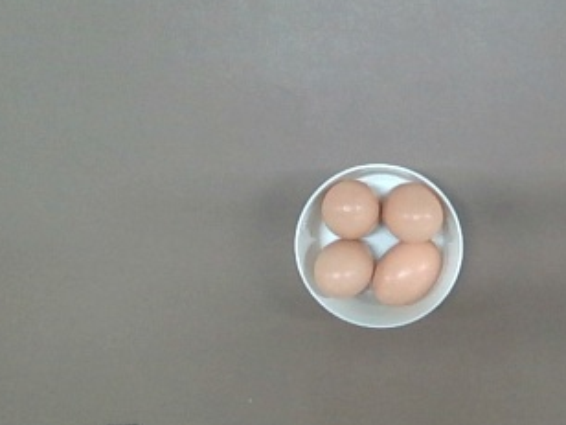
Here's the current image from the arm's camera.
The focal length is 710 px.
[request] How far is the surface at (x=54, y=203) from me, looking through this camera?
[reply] About 58.8 cm.
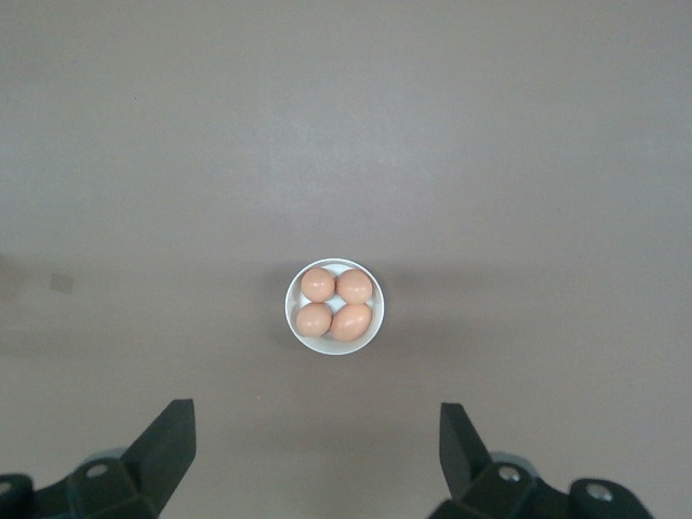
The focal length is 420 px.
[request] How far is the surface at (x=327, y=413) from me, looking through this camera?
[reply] About 57.0 cm.
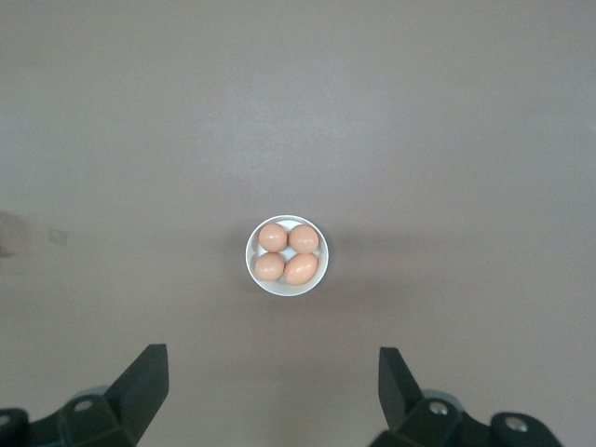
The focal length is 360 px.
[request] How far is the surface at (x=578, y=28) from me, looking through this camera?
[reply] About 51.6 cm.
